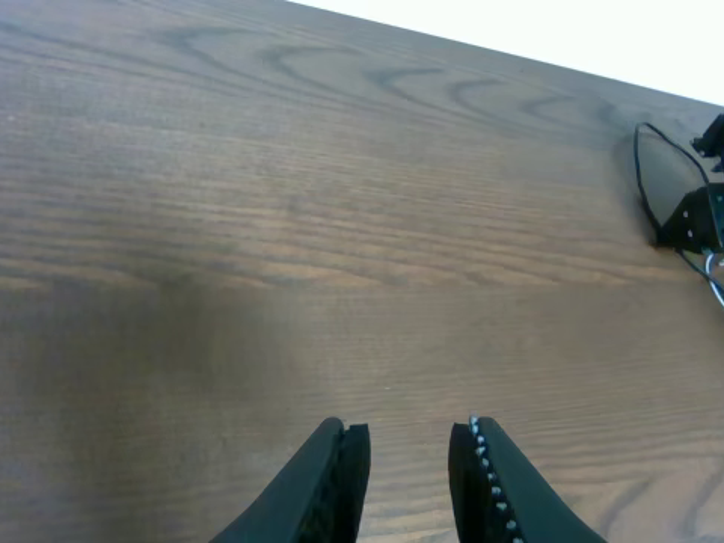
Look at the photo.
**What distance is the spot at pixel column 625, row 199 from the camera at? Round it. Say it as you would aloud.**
Fifty-six centimetres.

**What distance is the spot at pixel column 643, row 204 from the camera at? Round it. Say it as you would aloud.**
Fifty-seven centimetres.

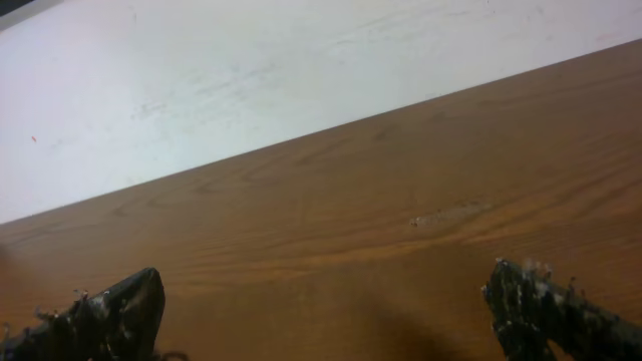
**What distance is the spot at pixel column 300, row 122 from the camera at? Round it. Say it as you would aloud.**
Sixty-two centimetres.

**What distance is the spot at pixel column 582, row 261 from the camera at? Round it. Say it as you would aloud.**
Twenty-five centimetres.

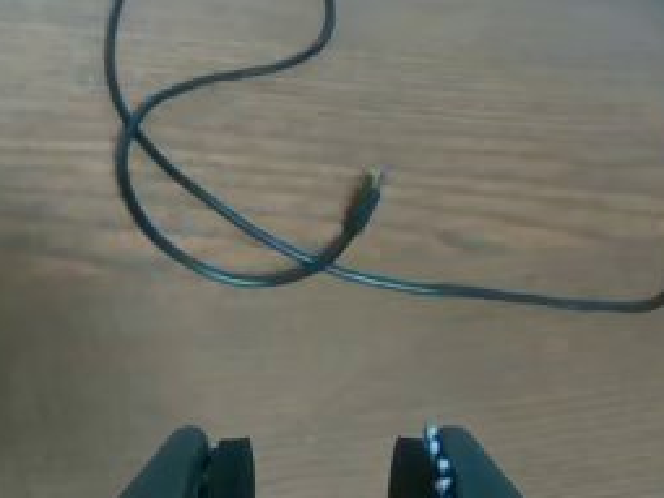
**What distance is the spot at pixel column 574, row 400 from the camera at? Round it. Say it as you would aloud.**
Forty-two centimetres.

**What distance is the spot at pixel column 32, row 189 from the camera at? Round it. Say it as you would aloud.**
Thirty-eight centimetres.

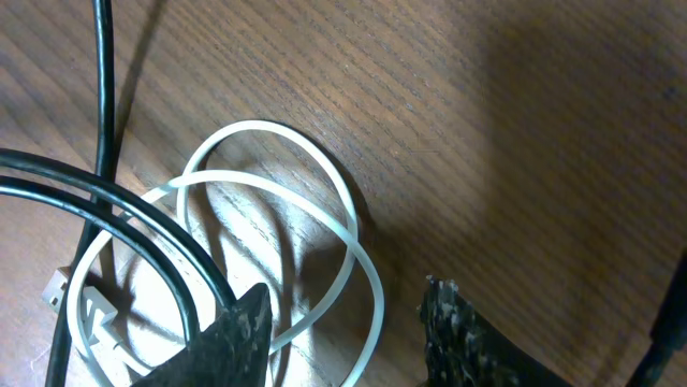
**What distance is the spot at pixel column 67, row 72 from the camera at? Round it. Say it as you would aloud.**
Twelve centimetres.

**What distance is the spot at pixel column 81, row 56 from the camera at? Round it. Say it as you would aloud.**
Twelve centimetres.

